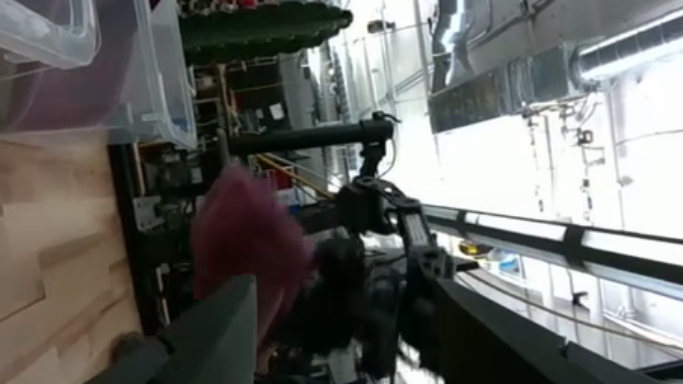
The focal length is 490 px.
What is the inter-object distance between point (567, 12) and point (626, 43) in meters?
0.921

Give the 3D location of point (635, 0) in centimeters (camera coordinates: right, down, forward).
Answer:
(152.0, -99.1, 268.5)

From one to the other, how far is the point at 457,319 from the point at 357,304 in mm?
377

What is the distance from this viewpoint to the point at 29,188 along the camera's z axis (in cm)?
35.3

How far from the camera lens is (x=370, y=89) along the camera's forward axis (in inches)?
207.98

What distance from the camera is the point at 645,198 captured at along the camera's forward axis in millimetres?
2726

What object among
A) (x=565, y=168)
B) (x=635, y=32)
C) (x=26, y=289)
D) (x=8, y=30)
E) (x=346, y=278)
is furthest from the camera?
(x=565, y=168)

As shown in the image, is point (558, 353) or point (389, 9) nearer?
point (558, 353)

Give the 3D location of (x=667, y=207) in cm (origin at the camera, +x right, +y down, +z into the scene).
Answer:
(166.4, 8.5, 261.7)

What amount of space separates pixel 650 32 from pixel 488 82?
117.7 cm

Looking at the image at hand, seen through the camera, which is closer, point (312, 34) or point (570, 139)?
point (312, 34)

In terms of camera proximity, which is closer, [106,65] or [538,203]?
[106,65]

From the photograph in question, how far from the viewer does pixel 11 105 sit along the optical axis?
1.126 ft

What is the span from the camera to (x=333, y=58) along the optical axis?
5.278m

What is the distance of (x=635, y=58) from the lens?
2.341m

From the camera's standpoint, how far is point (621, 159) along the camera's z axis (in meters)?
2.845

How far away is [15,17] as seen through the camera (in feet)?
0.474

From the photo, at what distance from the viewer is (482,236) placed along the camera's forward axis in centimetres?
376.2

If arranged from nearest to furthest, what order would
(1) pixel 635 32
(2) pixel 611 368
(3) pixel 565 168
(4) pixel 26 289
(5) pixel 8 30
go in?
(2) pixel 611 368 → (5) pixel 8 30 → (4) pixel 26 289 → (1) pixel 635 32 → (3) pixel 565 168

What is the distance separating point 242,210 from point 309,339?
0.597 feet

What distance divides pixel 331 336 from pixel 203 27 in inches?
18.84

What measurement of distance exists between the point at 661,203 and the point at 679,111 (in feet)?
1.560

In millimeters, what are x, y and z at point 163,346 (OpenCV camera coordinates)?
(-26, 23, 70)
